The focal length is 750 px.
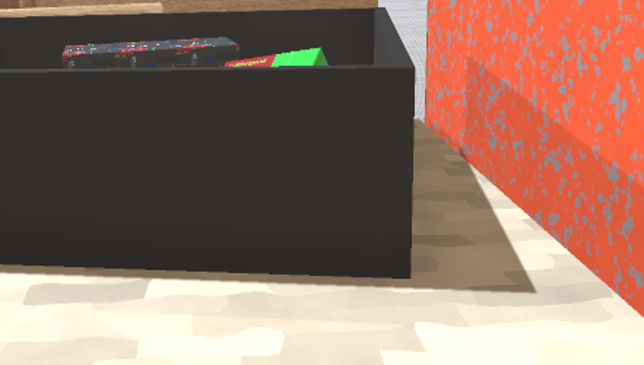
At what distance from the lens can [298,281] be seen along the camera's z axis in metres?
0.429

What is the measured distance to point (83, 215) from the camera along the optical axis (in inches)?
16.99

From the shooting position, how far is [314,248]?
431mm

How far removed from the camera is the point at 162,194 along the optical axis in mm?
425

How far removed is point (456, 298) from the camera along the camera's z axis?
1.352 feet

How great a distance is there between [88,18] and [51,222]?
0.413 m

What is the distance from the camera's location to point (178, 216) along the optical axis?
42.9cm

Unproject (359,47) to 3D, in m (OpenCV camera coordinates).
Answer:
(0.039, -0.141, 0.781)

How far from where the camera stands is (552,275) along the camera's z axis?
0.442 m

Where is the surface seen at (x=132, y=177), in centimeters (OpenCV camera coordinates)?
(-11.0, -0.3, 42.3)

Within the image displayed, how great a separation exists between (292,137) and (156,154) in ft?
0.257

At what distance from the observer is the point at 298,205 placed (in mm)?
424

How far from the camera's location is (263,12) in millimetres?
773

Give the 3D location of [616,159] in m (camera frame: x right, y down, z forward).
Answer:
(0.186, -0.015, 0.504)
